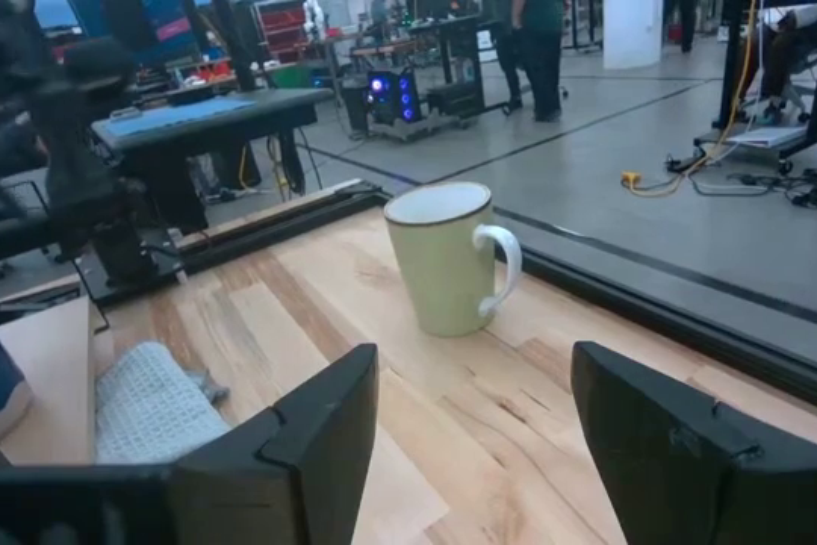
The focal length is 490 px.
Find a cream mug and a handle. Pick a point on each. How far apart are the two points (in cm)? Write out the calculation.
Cream mug: pixel (445, 235), depth ≈ 39.0 cm
Handle: pixel (489, 232), depth ≈ 39.3 cm
Difference across the image ≈ 3.5 cm
Depth difference = 39.3 - 39.0 = 0.3 cm
Total distance = √(difference across the image² + depth difference²) = √(3.5² + 0.3²) = 3.5 cm
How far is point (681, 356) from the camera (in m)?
0.38
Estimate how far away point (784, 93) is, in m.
2.75
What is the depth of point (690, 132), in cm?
342.2
